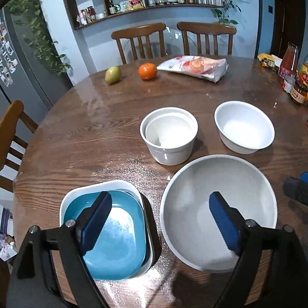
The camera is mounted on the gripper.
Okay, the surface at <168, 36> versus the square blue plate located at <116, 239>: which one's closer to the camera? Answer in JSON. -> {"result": "square blue plate located at <116, 239>"}
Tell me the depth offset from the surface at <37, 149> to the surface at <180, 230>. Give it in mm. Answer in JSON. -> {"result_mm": -187}
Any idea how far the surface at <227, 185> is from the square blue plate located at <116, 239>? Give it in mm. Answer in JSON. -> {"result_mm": 178}
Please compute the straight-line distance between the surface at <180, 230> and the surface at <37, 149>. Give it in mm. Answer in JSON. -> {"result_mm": 459}
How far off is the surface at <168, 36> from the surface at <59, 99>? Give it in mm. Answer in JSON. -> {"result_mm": 1158}
